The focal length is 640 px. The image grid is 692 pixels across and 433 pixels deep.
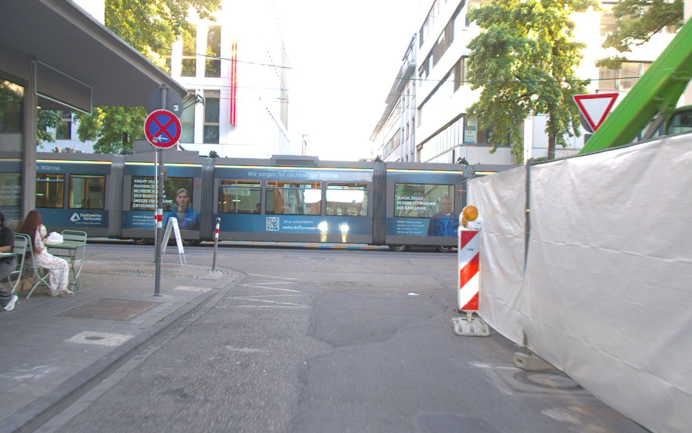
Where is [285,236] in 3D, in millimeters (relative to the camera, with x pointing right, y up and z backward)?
(-2312, -722, -24427)

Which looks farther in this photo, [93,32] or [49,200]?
[49,200]

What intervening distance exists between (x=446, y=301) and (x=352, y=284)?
276 centimetres

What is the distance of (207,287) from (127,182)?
1368 centimetres

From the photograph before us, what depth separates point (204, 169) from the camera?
2450 centimetres

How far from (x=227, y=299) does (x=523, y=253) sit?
605 cm

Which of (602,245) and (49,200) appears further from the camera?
(49,200)

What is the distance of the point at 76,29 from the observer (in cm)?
807

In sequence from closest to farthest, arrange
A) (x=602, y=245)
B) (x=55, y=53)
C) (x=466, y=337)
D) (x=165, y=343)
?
1. (x=602, y=245)
2. (x=165, y=343)
3. (x=466, y=337)
4. (x=55, y=53)

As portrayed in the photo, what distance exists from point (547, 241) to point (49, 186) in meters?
22.8

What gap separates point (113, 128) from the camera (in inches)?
1150

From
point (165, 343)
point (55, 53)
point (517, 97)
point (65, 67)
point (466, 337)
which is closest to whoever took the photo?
point (165, 343)

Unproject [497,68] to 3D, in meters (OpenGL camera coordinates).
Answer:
(6.63, 6.18, -28.11)

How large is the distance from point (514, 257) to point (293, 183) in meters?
17.8

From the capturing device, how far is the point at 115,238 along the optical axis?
24.3 m

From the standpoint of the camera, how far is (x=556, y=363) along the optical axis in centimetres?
573

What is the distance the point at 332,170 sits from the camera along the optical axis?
24.8 metres

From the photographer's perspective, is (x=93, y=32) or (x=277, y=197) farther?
(x=277, y=197)

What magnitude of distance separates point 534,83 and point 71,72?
22992 mm

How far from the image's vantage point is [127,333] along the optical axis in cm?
767

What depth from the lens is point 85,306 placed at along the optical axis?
9.20m

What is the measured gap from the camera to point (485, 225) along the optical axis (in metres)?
8.48

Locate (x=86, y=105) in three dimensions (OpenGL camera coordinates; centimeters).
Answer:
(-490, 199, -1204)
